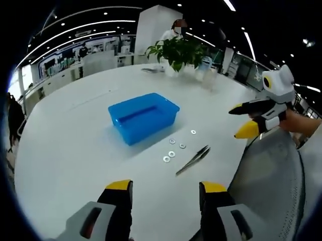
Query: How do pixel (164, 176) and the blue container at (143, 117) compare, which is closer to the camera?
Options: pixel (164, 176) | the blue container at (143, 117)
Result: pixel (164, 176)
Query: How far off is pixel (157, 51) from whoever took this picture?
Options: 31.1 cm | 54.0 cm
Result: 54.0 cm
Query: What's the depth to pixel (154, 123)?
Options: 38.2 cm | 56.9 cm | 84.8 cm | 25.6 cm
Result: 25.6 cm
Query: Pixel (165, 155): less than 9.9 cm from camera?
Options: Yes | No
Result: No
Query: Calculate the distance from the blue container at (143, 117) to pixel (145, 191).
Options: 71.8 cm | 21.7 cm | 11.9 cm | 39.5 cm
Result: 21.7 cm
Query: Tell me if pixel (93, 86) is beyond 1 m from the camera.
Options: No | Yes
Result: No
